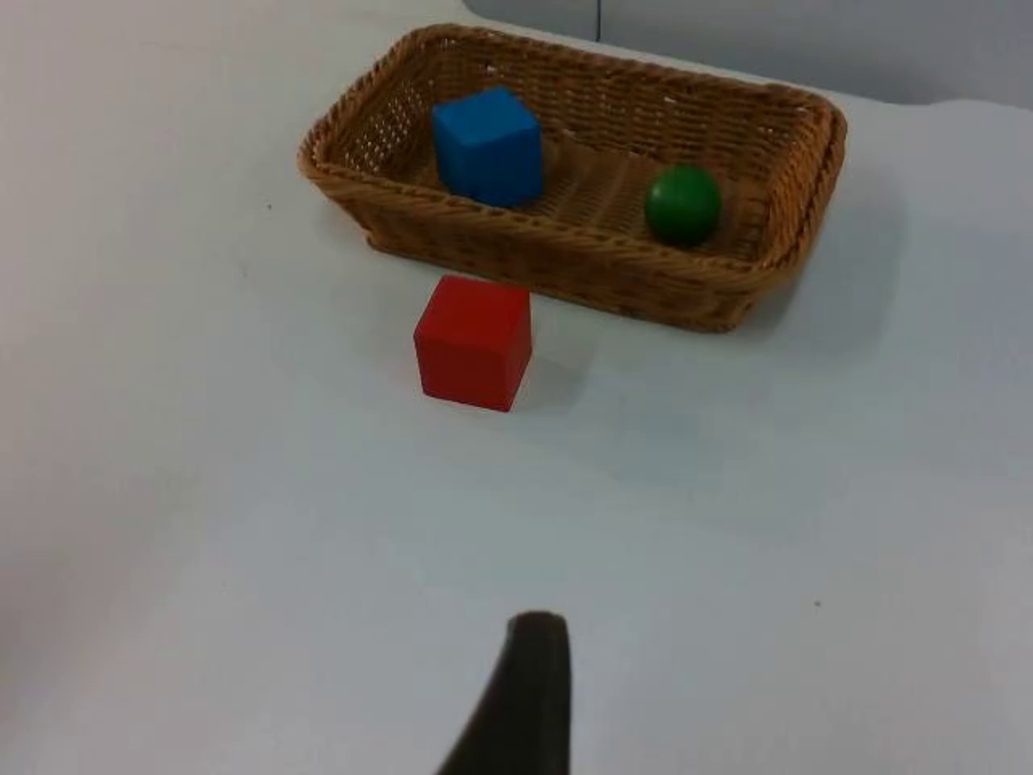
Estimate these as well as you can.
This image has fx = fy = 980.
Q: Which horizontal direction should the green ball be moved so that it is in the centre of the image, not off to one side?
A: left
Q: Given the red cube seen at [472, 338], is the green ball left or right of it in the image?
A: right
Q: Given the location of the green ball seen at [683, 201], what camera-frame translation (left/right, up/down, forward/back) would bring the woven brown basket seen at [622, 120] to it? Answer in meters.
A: 0.026 to the right, 0.070 down and 0.083 back
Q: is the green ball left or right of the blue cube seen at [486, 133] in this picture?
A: right
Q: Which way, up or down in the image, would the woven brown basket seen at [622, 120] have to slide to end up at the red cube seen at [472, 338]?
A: down
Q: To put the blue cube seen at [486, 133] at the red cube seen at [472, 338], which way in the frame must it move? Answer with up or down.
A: down
